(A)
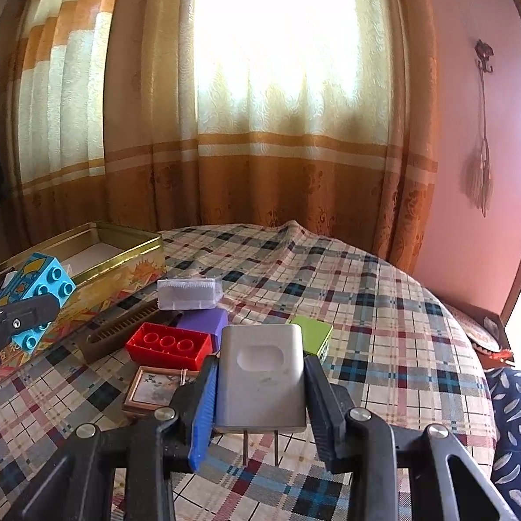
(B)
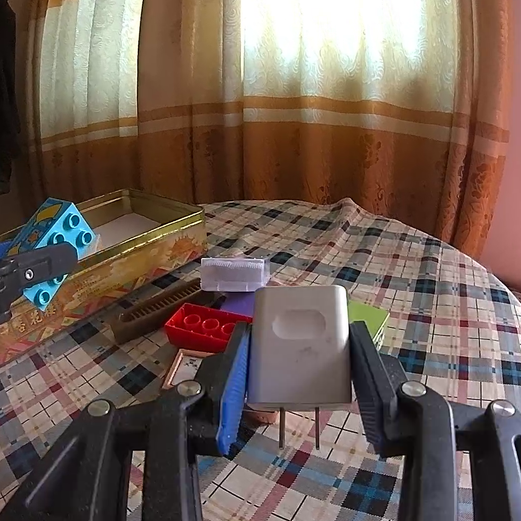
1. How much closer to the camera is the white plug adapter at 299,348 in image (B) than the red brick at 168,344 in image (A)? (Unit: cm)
9.8 cm
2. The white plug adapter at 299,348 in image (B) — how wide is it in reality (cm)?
roughly 3.4 cm
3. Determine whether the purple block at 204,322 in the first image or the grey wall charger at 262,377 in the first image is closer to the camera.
the grey wall charger
